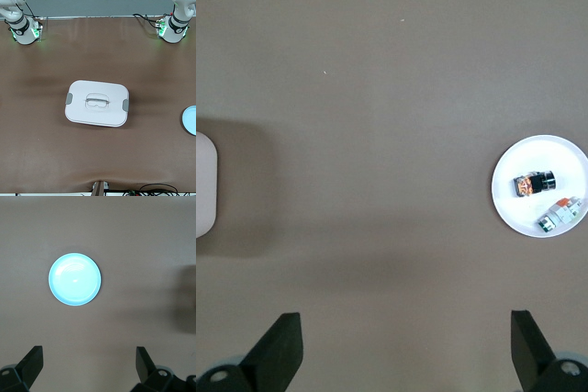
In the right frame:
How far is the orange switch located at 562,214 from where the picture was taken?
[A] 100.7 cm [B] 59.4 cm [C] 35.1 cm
B
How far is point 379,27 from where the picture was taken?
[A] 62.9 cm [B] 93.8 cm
A
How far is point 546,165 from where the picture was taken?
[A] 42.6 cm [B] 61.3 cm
B
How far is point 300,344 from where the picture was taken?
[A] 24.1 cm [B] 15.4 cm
B
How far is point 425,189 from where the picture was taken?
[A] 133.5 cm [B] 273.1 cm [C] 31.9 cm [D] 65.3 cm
D
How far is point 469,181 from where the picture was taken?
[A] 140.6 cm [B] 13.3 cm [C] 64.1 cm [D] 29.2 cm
C
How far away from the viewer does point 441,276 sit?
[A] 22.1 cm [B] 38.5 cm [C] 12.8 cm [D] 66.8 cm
D
